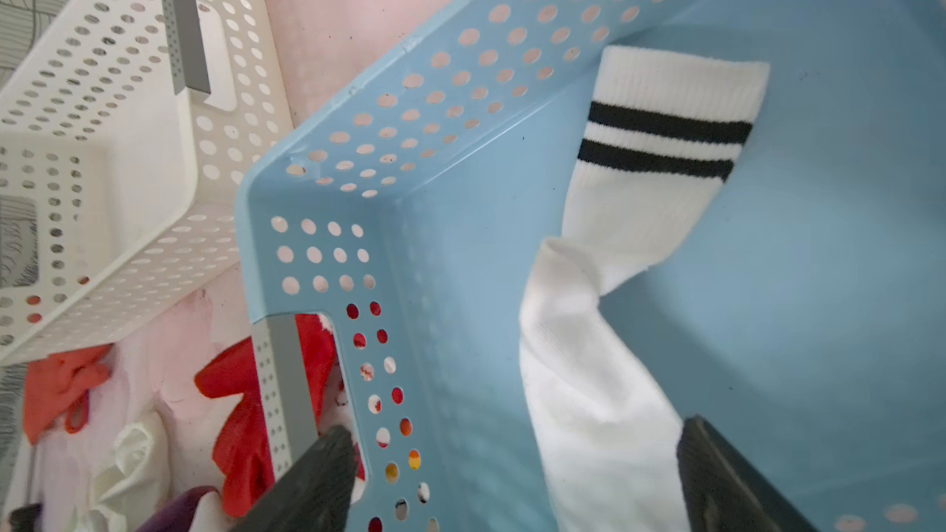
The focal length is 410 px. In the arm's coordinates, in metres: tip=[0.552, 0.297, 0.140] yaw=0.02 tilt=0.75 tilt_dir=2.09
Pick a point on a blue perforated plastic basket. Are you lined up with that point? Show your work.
Blue perforated plastic basket: pixel (916, 265)
Where the gripper would land if it went straight down: (590, 383)
Error right in the image ≈ 0.115 m
Error up in the image ≈ 0.043 m
Image right, in the arm's axes = (cos(yaw), sin(yaw)) = (cos(0.02), sin(0.02)) = (1.000, 0.020)
Image up, in the arm's axes = (-sin(yaw), cos(yaw)) = (-0.020, 1.000)
Move = error right × image right + error up × image up = 0.115 × (1.000, 0.020) + 0.043 × (-0.020, 1.000) = (0.114, 0.045) m
New position = tip + move = (0.552, 0.297) + (0.114, 0.045) = (0.666, 0.342) m
Distance to move = √(0.114² + 0.045²) = 0.123 m
Lined up (within 0.02 m)? 0.123 ≥ 0.02, so no
